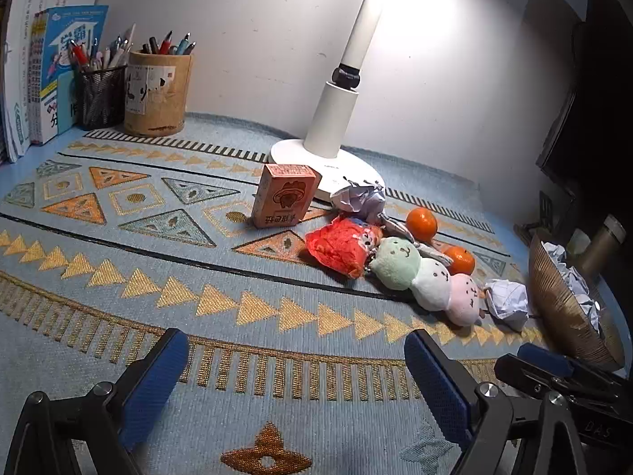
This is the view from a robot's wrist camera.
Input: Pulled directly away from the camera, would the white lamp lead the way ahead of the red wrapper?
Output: Yes.
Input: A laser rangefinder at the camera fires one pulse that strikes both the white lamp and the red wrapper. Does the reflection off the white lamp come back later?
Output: Yes.
